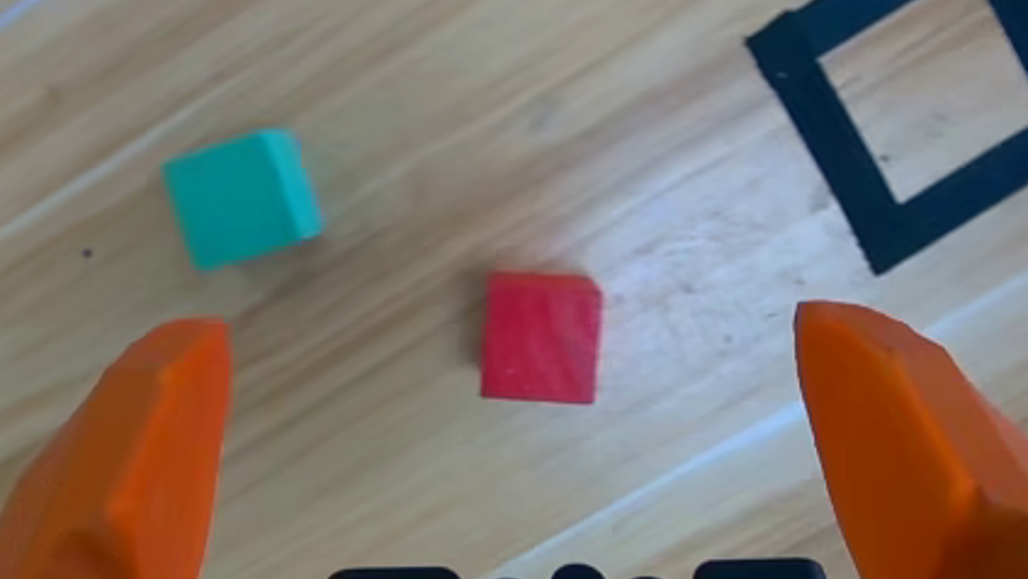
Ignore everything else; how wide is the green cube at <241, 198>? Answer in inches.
2.0 inches

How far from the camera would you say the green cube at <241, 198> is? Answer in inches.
12.8 inches

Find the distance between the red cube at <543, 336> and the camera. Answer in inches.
13.0 inches

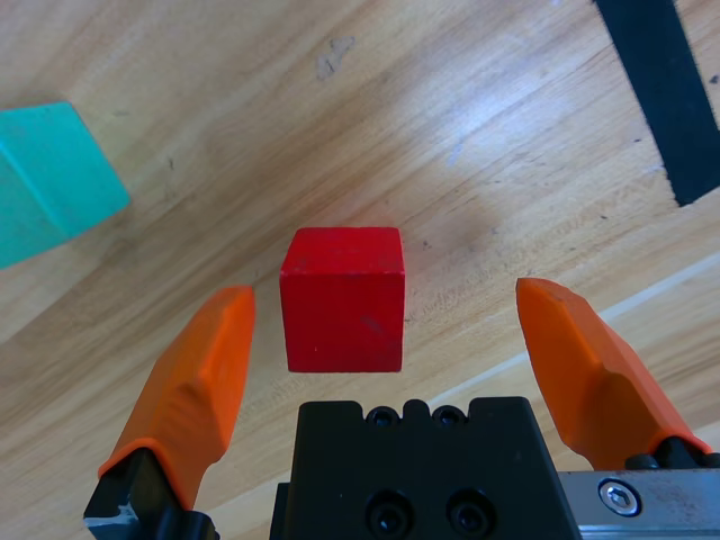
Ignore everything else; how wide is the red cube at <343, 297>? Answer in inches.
1.5 inches

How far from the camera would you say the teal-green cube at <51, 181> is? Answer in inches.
5.3 inches

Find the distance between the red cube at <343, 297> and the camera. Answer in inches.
5.5 inches

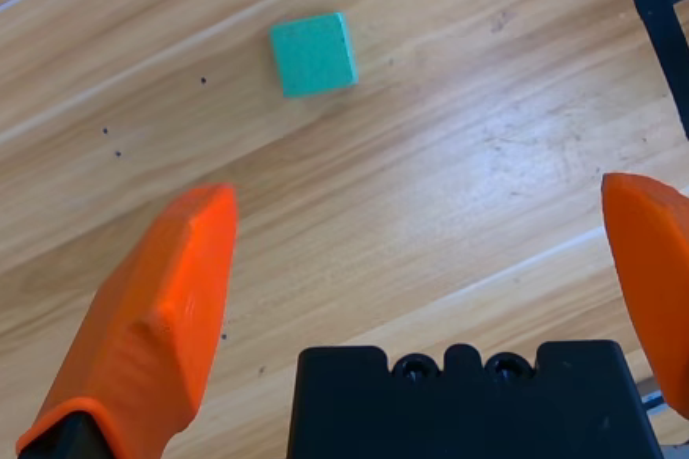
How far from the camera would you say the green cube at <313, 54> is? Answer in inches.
13.1 inches

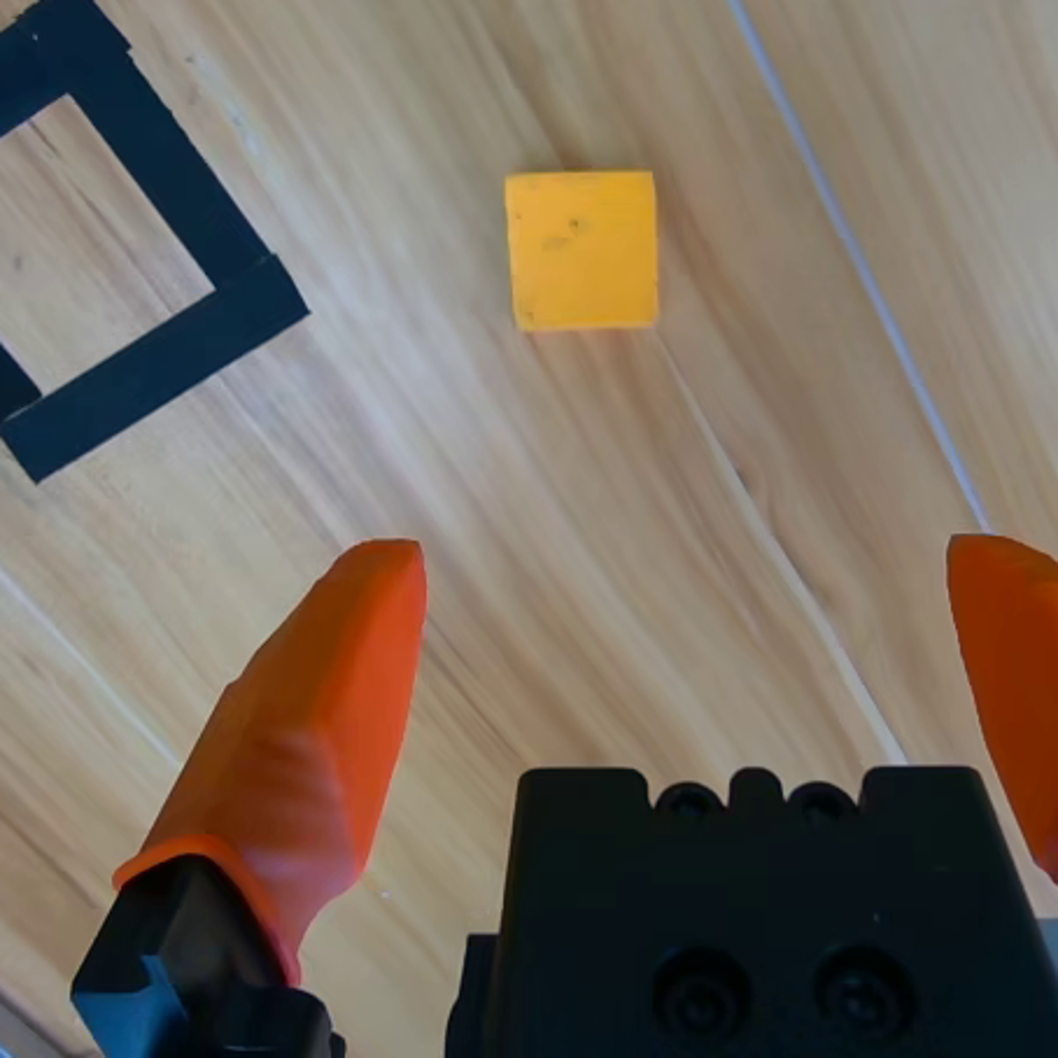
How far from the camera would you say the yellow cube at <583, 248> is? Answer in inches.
9.5 inches

